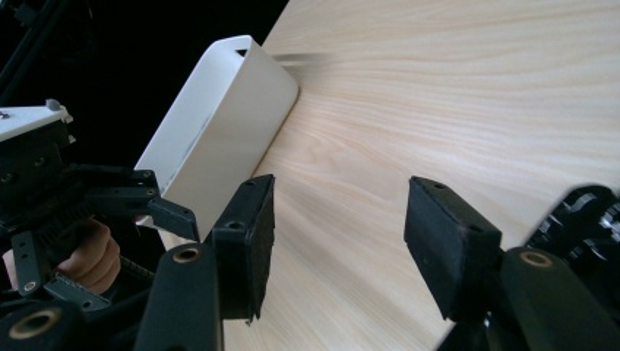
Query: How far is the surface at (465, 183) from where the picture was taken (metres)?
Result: 0.223 m
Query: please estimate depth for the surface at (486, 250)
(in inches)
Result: 2.7 in
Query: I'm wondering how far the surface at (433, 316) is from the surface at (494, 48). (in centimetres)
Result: 21.0 cm
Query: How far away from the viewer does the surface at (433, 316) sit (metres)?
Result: 0.201 m
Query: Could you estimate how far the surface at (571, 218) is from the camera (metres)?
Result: 0.162 m
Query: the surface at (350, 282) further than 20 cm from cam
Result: Yes
